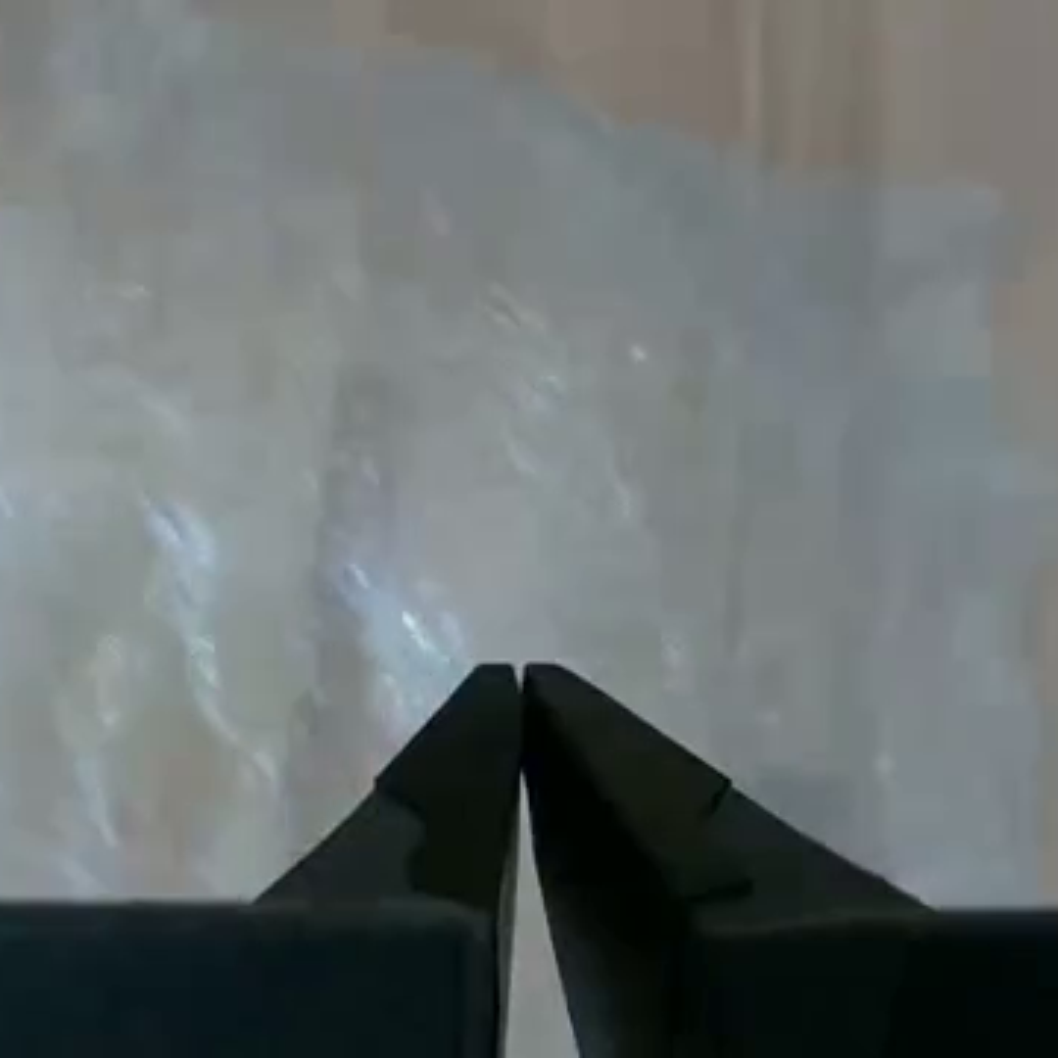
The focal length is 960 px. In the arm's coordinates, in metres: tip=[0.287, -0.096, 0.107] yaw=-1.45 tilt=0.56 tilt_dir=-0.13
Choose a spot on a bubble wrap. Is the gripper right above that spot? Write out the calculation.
Bubble wrap: at (245, 377)
Going straight down, the gripper lands at: (403, 713)
Offset right in the image ~ -0.039 m
Offset up in the image ~ 0.078 m
Image right, in the arm's axes = (cos(yaw), sin(yaw)) = (cos(-1.45), sin(-1.45)) = (0.121, -0.993)
Image up, in the arm's axes = (-sin(yaw), cos(yaw)) = (0.993, 0.121)
Move = offset right * image right + offset up * image up = -0.039 * (0.121, -0.993) + 0.078 * (0.993, 0.121) = (0.073, 0.048) m
Goal = tip + move = (0.287, -0.096) + (0.073, 0.048) = (0.360, -0.048) m
Length of the move = sqrt(0.073**2 + 0.048**2) = 0.087 m
Lined up (within 0.02 m)? 0.087 >= 0.02, so no
